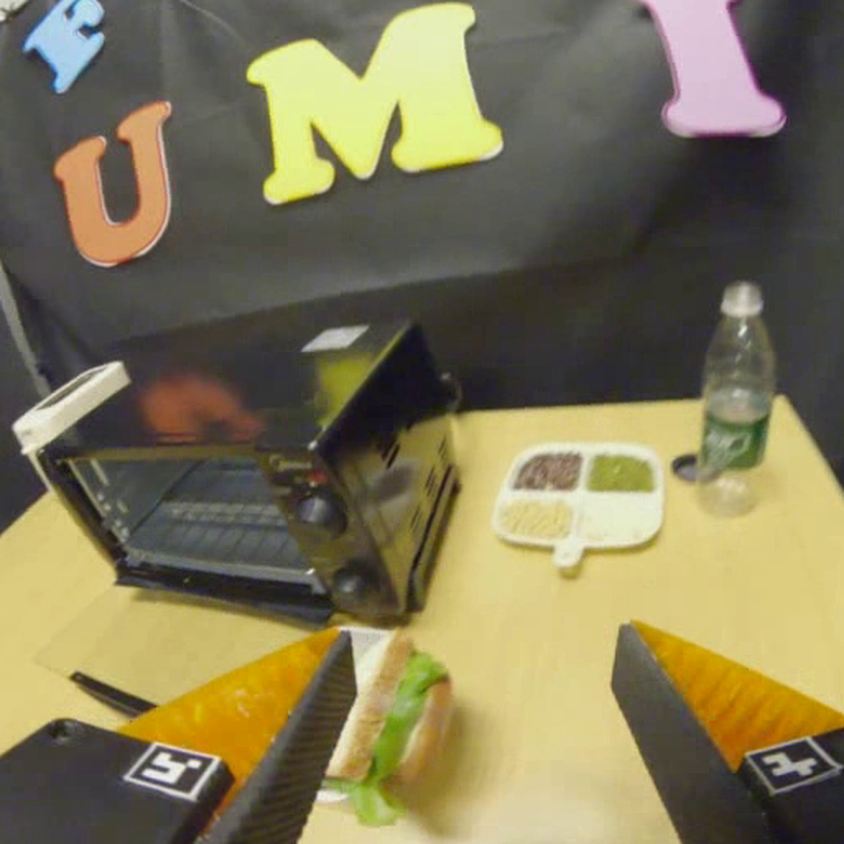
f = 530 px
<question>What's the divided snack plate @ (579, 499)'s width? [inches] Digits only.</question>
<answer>6.2</answer>
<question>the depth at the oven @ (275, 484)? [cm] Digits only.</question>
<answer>32.4</answer>
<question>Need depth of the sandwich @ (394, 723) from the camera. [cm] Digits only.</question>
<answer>21.8</answer>
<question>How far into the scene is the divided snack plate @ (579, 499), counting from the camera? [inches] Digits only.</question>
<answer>19.4</answer>
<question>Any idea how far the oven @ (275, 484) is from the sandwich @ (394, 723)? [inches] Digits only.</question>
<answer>7.2</answer>
